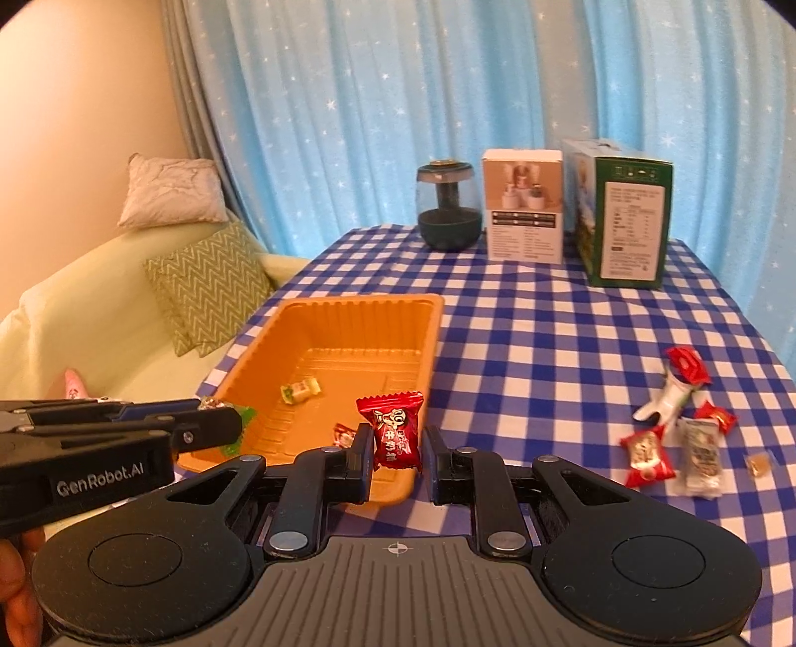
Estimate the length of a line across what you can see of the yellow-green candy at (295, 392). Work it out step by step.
Actual size ~ 4.7 cm
Opposite edges: (281, 398), (319, 384)
Size in the image = sqrt((319 - 281)**2 + (398 - 384)**2) = 40 px
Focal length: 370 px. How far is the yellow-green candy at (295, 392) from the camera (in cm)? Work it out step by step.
Depth = focal length * actual size / size in the image = 370 * 4.7 / 40 = 43.5 cm
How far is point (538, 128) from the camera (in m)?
0.749
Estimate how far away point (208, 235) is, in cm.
124.5
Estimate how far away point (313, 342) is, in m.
0.494
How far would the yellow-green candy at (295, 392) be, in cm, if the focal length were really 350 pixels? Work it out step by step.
Depth = focal length * actual size / size in the image = 350 * 4.7 / 40 = 41.1 cm
